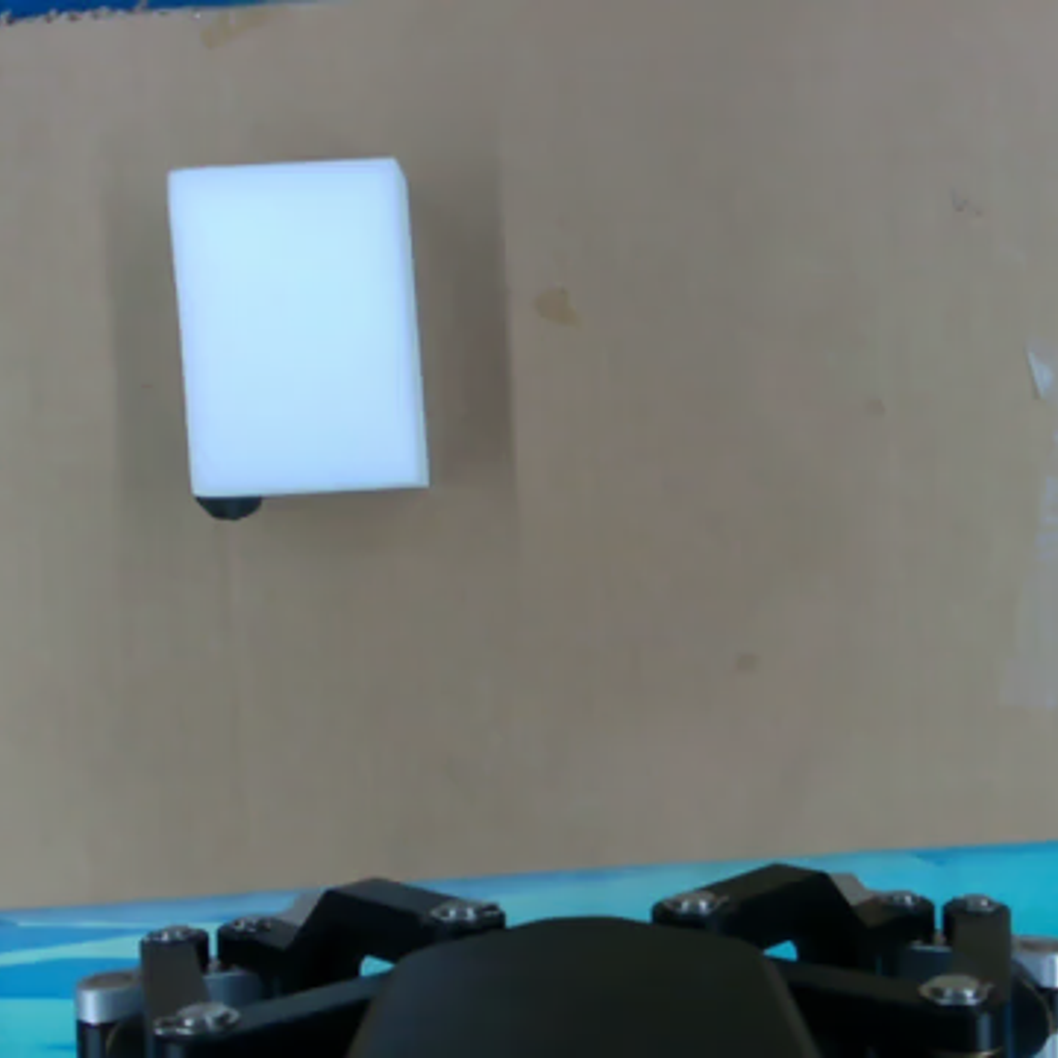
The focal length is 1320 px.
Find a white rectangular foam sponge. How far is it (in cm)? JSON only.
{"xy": [292, 233], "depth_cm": 40.1}
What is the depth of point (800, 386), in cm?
43.9
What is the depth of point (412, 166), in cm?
43.7
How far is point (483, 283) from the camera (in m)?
0.437
